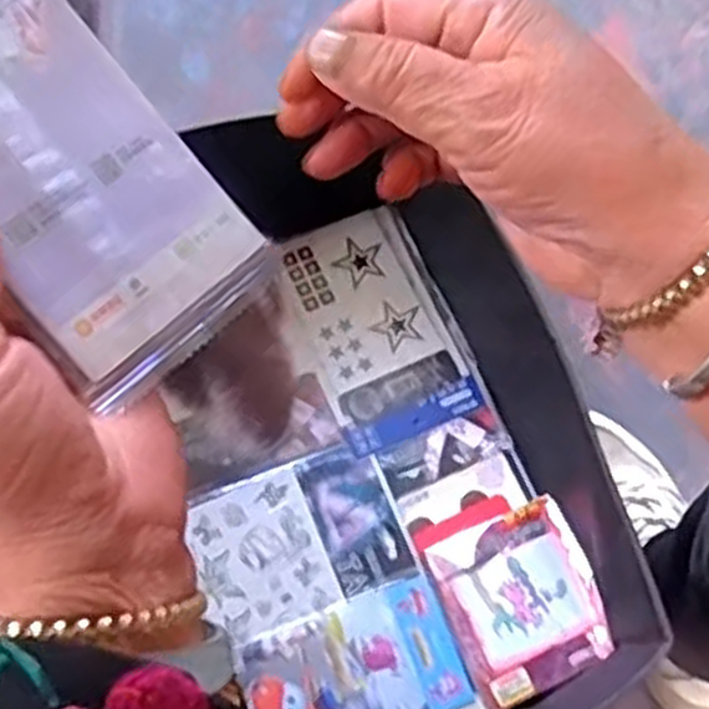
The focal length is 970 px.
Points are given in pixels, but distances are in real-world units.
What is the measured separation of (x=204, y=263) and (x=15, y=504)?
0.093 meters

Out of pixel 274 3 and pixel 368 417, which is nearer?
pixel 368 417

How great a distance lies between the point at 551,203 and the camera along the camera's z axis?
253mm

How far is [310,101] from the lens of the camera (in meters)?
0.297

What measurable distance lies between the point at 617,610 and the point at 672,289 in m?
0.472

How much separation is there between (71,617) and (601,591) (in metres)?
0.535

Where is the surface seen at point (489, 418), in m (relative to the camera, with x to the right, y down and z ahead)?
(0.108, 0.051, 0.769)

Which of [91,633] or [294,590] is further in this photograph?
[294,590]

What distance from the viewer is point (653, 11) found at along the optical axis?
958 millimetres

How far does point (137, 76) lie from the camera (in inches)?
36.75

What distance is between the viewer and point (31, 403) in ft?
0.770

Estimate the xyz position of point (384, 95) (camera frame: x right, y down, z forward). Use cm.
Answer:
(0.8, -7.1, 26.1)

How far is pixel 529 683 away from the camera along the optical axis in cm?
68.7

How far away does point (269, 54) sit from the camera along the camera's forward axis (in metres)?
0.923

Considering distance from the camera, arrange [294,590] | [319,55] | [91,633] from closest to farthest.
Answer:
[91,633]
[319,55]
[294,590]

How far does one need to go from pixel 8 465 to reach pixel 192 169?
0.359ft

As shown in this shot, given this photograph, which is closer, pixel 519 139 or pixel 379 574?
pixel 519 139

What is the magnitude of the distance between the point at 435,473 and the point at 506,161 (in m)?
0.523

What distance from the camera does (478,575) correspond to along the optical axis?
0.713 meters

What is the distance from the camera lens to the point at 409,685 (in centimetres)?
69.2

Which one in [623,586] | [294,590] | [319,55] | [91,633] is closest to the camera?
[91,633]

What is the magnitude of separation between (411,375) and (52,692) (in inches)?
22.59

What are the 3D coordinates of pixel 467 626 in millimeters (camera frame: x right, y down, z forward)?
(81, 196, 701)
